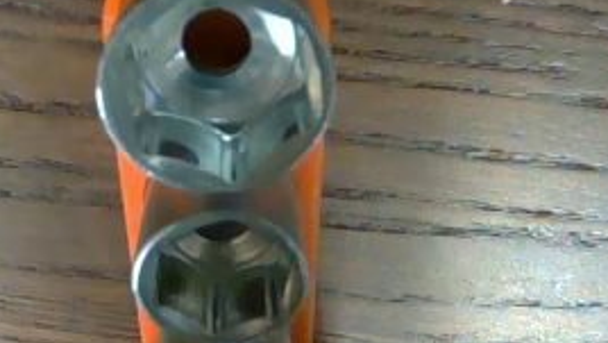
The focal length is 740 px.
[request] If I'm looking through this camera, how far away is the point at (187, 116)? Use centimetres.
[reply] Around 5.9 cm.
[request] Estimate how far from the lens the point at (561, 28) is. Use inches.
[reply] Around 2.8 in.
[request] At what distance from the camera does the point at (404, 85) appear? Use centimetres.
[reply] Around 7.4 cm.
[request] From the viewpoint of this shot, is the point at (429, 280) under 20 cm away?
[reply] Yes.
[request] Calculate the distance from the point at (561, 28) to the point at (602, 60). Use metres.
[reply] Around 0.006 m.
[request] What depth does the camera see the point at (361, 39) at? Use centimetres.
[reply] Around 7.1 cm.
